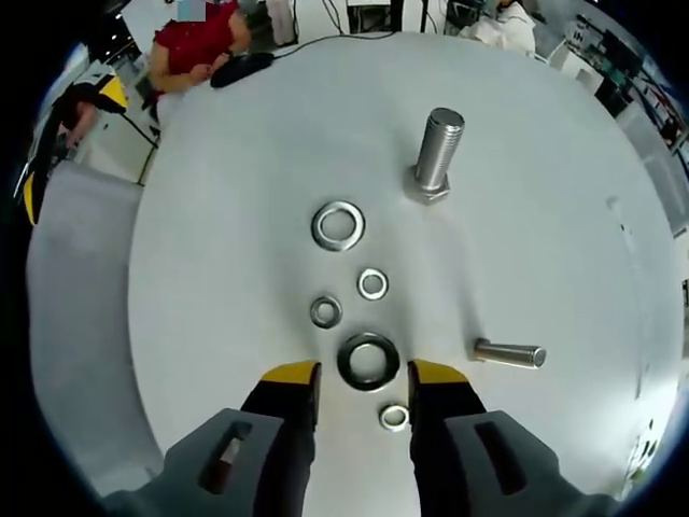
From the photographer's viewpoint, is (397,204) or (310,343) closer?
(310,343)

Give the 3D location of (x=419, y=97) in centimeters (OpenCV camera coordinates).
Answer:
(7.1, -17.7, 19.0)

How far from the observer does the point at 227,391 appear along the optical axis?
12.7 cm

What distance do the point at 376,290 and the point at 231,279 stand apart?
0.335ft

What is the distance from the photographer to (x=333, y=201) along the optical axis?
0.157 m

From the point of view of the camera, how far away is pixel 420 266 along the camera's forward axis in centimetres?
14.1

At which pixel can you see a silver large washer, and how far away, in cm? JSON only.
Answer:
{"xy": [338, 225], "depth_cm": 15.3}

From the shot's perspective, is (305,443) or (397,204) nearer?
(305,443)

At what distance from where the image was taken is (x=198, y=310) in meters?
0.144

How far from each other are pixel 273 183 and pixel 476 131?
7.65 inches

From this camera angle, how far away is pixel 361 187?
0.160 meters

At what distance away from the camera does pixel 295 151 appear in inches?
6.92

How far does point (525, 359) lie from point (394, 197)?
0.427ft

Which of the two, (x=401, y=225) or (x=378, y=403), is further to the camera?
(x=401, y=225)

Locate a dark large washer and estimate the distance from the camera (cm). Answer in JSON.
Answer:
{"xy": [369, 361], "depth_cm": 12.8}

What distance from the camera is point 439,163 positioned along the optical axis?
4.66 inches

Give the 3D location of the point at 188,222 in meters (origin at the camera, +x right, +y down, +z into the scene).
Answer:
(-0.149, -0.037, 0.167)

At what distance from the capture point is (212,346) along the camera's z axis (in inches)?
5.37

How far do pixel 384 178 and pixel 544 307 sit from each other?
15.8 cm

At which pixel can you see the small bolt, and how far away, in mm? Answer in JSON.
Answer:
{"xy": [508, 352], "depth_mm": 84}

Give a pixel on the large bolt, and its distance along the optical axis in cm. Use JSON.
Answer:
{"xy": [437, 153], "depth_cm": 11.2}
